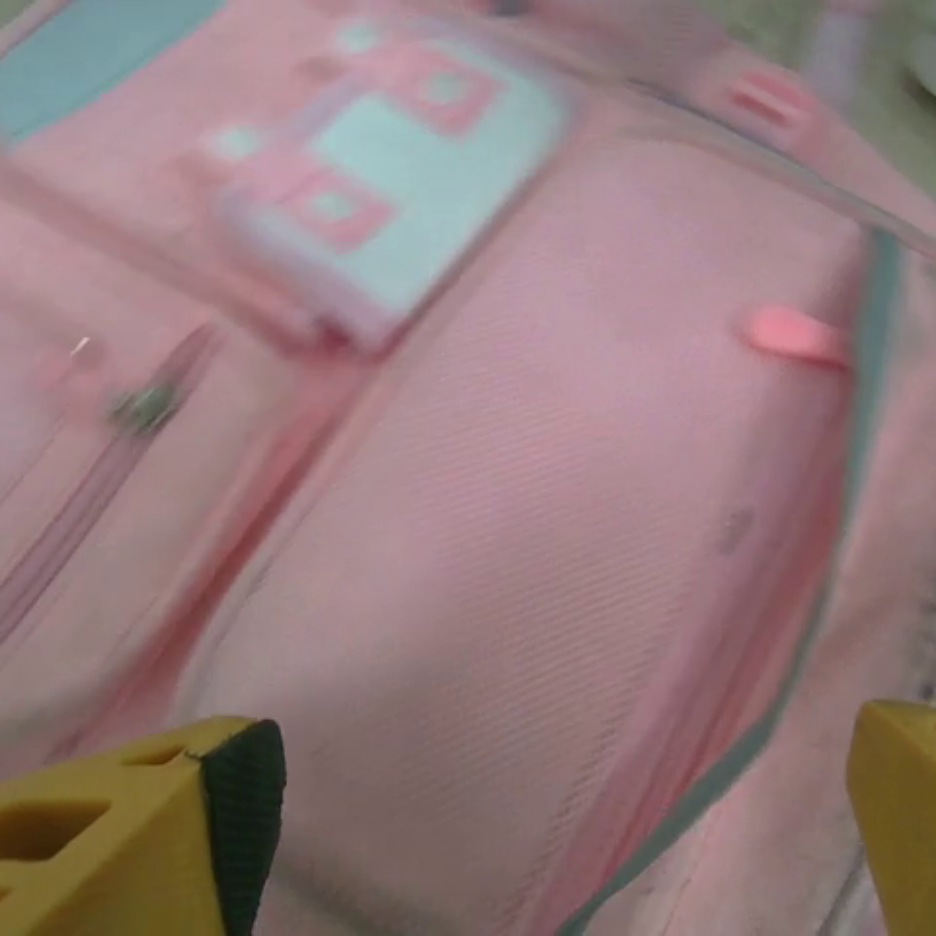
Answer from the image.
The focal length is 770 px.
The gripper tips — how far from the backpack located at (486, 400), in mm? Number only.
114
